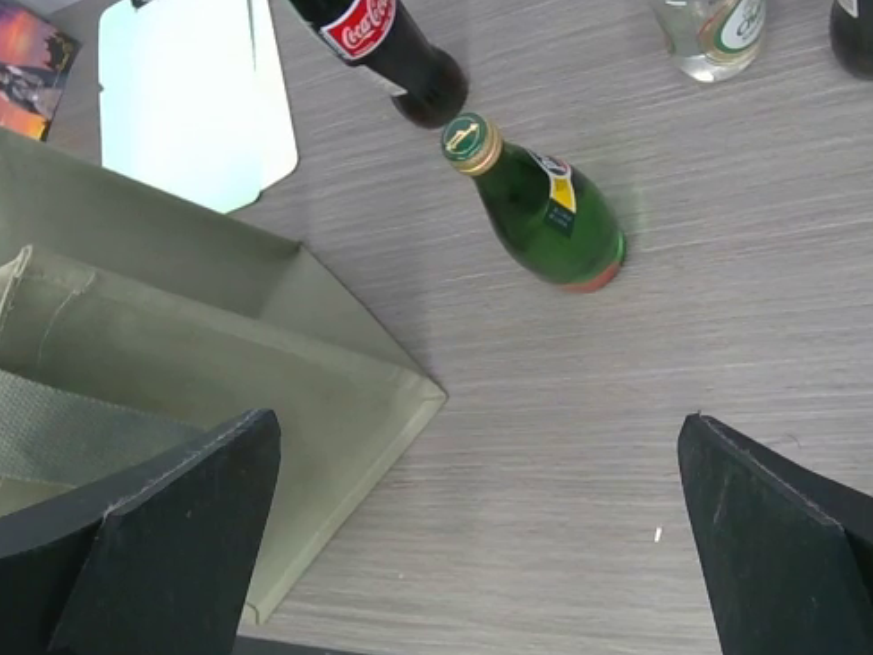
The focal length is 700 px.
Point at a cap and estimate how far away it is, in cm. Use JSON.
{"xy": [471, 140], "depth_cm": 33.2}
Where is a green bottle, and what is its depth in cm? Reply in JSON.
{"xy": [553, 224], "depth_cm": 39.1}
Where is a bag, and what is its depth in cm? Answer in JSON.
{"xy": [101, 319], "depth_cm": 31.1}
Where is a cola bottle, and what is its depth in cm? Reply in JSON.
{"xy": [351, 9], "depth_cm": 44.3}
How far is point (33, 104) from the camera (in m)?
0.81
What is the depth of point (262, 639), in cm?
56.7
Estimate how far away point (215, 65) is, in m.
0.70
